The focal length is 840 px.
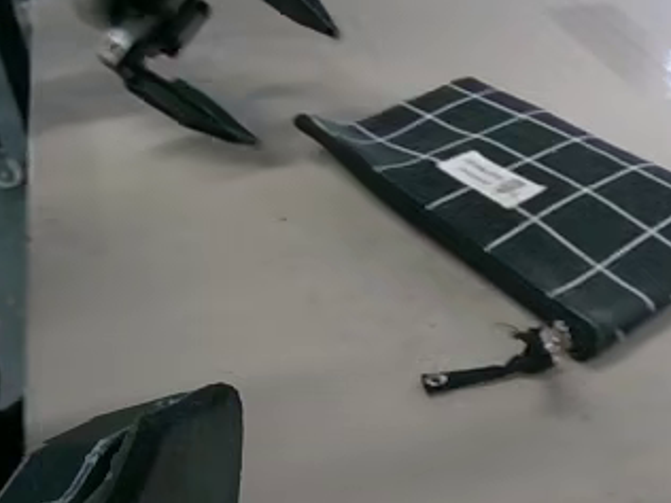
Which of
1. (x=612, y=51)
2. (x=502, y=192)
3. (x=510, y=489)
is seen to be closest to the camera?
(x=510, y=489)

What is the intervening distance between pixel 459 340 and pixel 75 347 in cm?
14.4

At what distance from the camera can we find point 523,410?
27.5 centimetres

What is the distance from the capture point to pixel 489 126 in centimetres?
42.7

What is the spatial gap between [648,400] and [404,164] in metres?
0.171

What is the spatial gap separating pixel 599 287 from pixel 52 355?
0.679 feet

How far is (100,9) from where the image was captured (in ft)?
1.391

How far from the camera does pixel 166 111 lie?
0.445 metres

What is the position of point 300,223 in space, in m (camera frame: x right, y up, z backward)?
(-0.015, 0.012, -0.380)

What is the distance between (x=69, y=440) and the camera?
0.078m

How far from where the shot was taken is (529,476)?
252 millimetres

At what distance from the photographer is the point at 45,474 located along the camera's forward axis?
0.238 feet

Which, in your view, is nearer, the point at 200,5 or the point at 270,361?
the point at 270,361

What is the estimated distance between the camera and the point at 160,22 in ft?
1.388

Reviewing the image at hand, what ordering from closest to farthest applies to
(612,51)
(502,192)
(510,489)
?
(510,489), (502,192), (612,51)

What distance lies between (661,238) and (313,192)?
16.1 centimetres

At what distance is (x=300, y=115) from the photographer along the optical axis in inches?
17.59

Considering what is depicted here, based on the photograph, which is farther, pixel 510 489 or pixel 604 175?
pixel 604 175

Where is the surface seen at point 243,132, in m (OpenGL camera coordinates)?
(-0.045, 0.059, -0.441)

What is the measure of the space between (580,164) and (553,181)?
0.86 inches

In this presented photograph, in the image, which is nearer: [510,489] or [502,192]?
[510,489]

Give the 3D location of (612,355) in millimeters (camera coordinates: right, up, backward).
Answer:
(101, -38, -295)

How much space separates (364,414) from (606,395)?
8.4 centimetres
